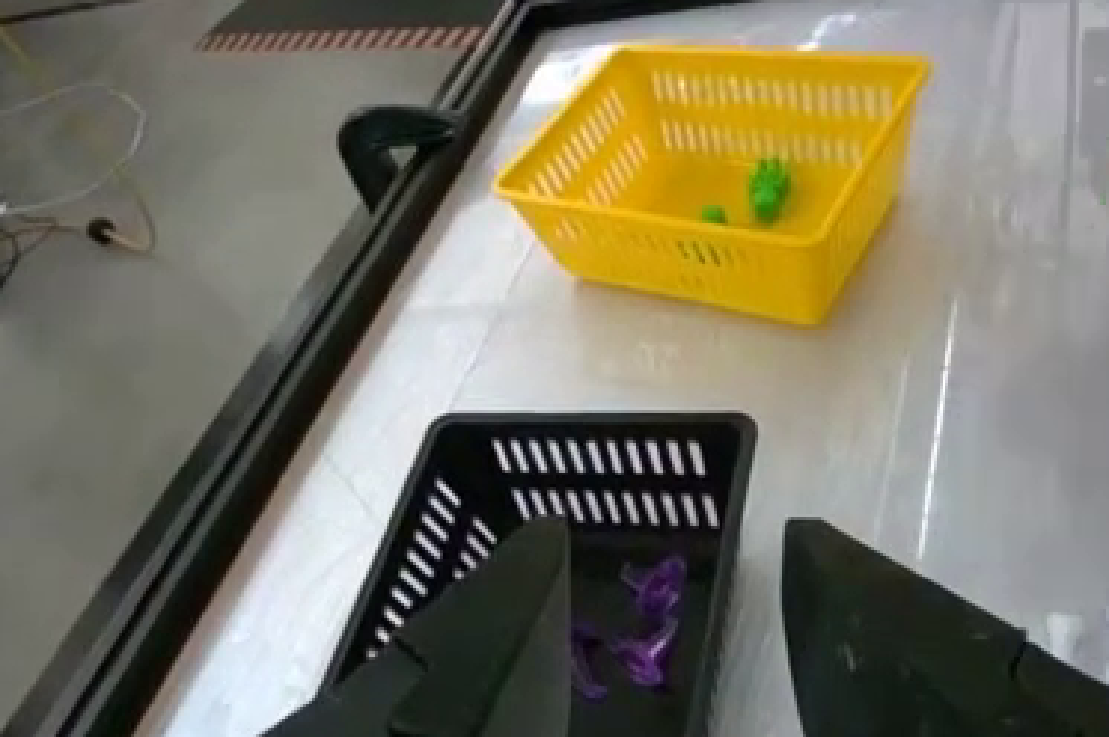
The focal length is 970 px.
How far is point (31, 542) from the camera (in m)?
1.810
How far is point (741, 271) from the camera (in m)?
0.366
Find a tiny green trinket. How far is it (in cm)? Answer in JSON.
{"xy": [771, 185], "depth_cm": 42.6}
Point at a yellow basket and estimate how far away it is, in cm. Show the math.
Location: (685, 114)
Edge pixels: (544, 124), (893, 198)
Size in the image = √((893 - 544)² + (198 - 124)²) = 357 px
True size ≈ 15.4 cm
Distance from the camera = focal length × true size / size in the image = 970 × 15.4 / 357 = 41.8 cm
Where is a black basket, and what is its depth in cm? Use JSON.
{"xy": [637, 473], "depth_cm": 31.5}
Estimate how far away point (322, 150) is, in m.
2.452
